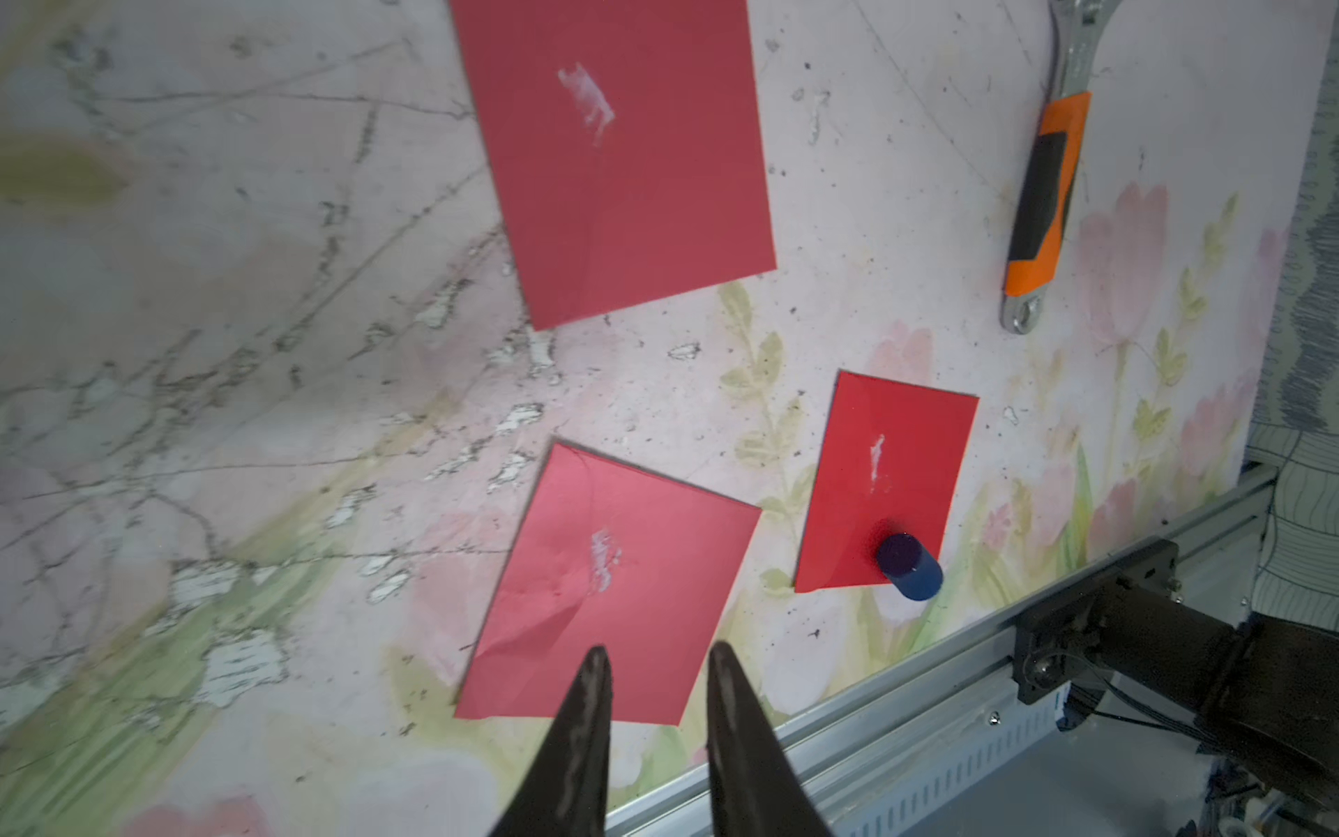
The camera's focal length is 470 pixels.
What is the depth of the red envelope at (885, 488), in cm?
25.0
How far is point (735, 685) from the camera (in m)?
0.080
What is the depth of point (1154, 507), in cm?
39.4
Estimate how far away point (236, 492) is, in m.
0.148
